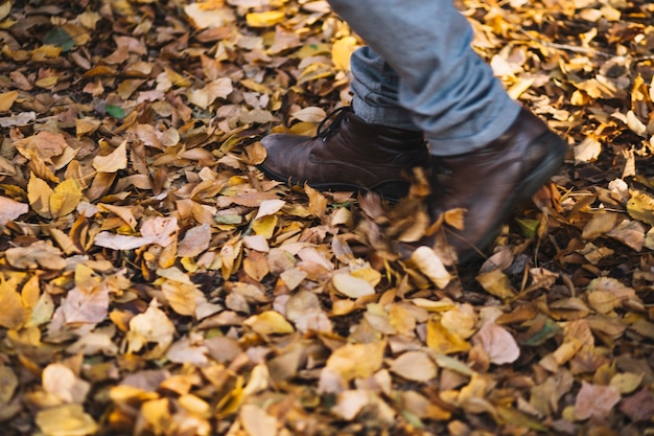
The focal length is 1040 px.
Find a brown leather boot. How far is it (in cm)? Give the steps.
Pixel: (346, 156)
Edge pixels: (269, 156), (427, 156)
Size in the image = 427 − 269 = 158 px
Real size ≈ 26.5 cm
Depth = focal length × real size / size in the image = 1040 × 26.5 / 158 = 174.4 cm
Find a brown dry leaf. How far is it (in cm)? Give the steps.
Pixel: (356, 360)
Edge pixels: (323, 370), (382, 352)
Size in the image = √((382 − 323)² + (370 − 352)²) = 62 px
Real size ≈ 8.4 cm
Depth = focal length × real size / size in the image = 1040 × 8.4 / 62 = 140.9 cm
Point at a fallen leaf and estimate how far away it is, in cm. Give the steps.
Pixel: (497, 343)
Edge pixels: (480, 328), (515, 360)
Size in the image = √((515 − 480)² + (360 − 328)²) = 47 px
Real size ≈ 6.6 cm
Depth = focal length × real size / size in the image = 1040 × 6.6 / 47 = 146.0 cm
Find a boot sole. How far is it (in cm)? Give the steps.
Pixel: (524, 189)
Edge pixels: (462, 262), (564, 141)
Size in the image = √((564 − 462)² + (262 − 141)²) = 158 px
Real size ≈ 23.4 cm
Depth = focal length × real size / size in the image = 1040 × 23.4 / 158 = 154.0 cm
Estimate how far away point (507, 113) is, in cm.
149.4
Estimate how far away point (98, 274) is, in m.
1.543
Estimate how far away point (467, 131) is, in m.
1.476
